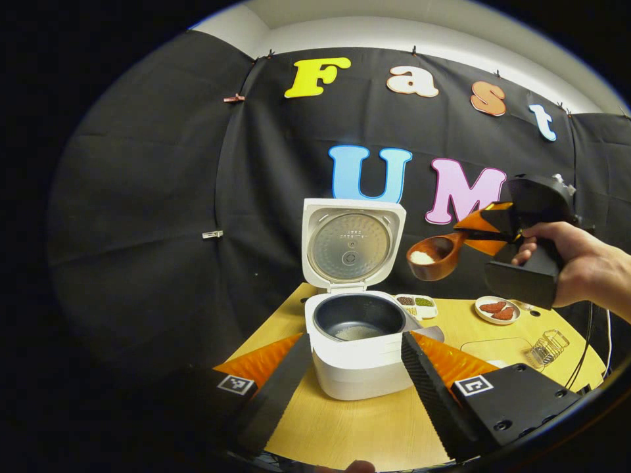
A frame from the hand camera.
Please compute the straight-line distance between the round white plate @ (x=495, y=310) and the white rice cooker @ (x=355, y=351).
67.2 cm
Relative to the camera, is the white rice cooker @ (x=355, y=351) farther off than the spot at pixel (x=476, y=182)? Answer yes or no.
no
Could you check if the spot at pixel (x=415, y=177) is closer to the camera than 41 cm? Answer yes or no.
no
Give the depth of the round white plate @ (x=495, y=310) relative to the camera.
52.5 cm
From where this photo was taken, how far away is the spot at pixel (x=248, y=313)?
95.3 cm
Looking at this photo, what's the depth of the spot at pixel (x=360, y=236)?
47.8 cm
